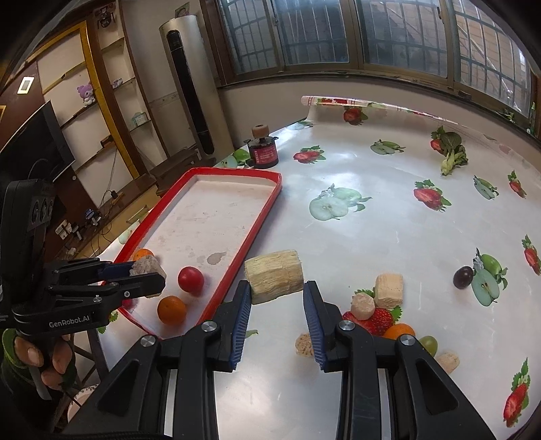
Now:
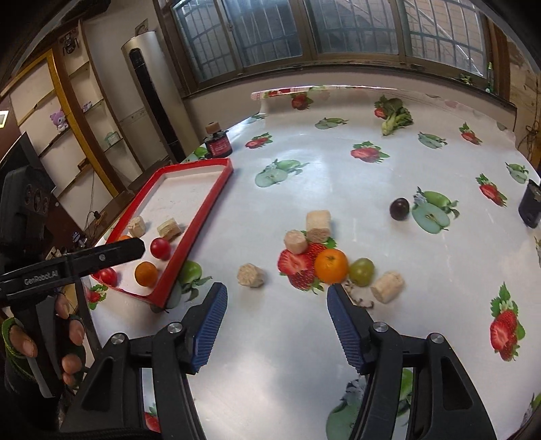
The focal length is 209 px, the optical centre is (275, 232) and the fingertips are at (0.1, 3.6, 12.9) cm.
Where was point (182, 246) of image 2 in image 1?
[220, 287]
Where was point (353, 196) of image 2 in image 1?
[418, 251]
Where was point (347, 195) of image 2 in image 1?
[412, 249]
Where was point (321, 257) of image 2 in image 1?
[391, 331]
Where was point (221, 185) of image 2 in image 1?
[270, 207]
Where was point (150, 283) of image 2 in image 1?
[176, 322]
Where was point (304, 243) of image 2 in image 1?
[373, 310]
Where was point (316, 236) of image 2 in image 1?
[386, 304]
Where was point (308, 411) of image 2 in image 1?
out of view
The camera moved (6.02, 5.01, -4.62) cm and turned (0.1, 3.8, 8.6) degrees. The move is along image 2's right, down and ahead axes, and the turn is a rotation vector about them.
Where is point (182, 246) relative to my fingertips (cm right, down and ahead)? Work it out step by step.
In image 1: (220, 287)
Lens distortion: small
Corrected for the turn = (220, 287) rotated by (-0.1, -3.8, -8.6) degrees = (214, 297)
Disparity in y = 297 - 246 = 51 px
Pixels from centre = 297 - 232 = 65 px
Depth = (focal length * move down - pixels from centre * move ahead) / disparity = (209 * 5.01 - 65 * (-4.62)) / 51 = (1047.09 - (-300.3)) / 51 = 1347.39 / 51 = 26.4 cm
Right of the camera: about -12.8 cm
Down from the camera: about 1.9 cm
Offset = (right, down, depth) - fingertips = (-12.8, 1.9, 26.4) - (0.1, 3.6, 12.9) = (-12.9, -1.7, 13.5) cm
Would the fingertips close on that exact spot? no
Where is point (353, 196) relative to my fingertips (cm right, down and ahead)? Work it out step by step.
In image 1: (418, 251)
Lens distortion: too large to triangulate
Estimated depth: about 27.9 cm
Right of the camera: about 11.1 cm
Down from the camera: about -5.2 cm
Offset = (right, down, depth) - fingertips = (11.1, -5.2, 27.9) - (0.1, 3.6, 12.9) = (11.0, -8.8, 15.0) cm
Would the fingertips close on that exact spot? no
